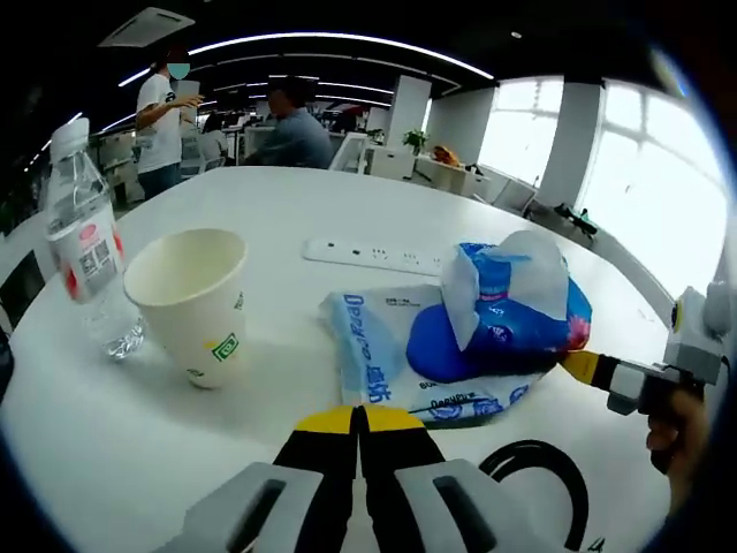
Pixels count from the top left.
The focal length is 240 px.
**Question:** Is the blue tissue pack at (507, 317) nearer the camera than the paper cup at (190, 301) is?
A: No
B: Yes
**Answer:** A

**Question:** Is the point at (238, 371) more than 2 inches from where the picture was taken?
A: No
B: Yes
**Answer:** B

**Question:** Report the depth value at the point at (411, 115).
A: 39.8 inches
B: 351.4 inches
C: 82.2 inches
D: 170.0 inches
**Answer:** D

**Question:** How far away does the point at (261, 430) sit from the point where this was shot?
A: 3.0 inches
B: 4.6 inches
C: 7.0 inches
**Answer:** B

